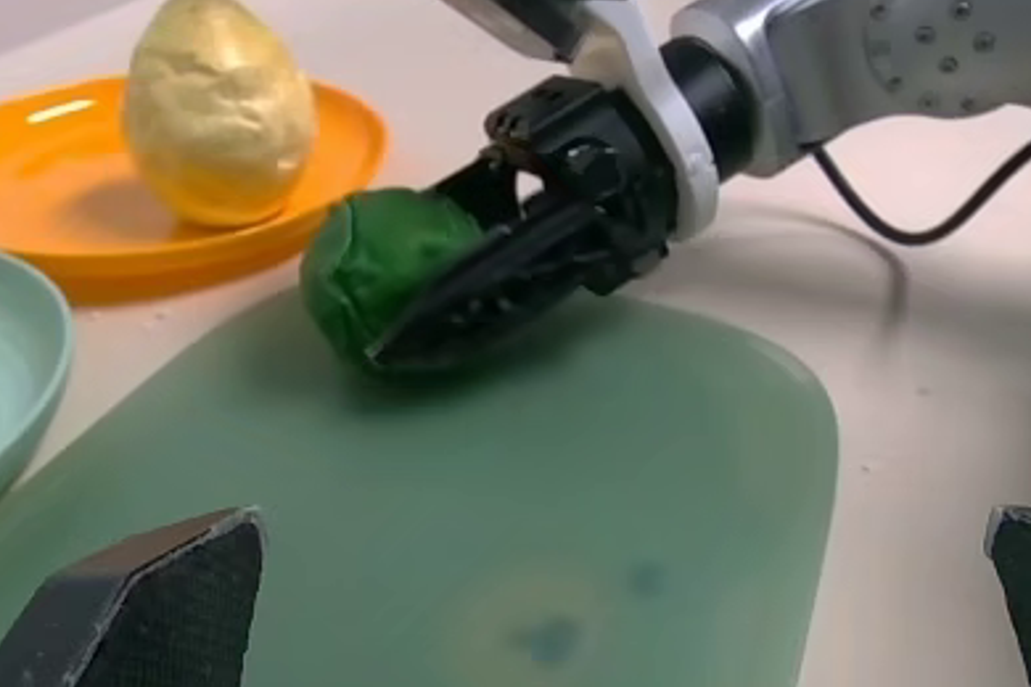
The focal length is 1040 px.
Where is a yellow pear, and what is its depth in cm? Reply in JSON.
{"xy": [218, 117], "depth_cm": 36.9}
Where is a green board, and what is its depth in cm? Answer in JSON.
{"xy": [527, 635], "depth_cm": 24.0}
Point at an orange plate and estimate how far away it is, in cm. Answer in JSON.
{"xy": [30, 178], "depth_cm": 44.6}
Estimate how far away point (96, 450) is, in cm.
29.5
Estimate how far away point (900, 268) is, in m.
0.388
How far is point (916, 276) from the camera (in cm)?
38.3
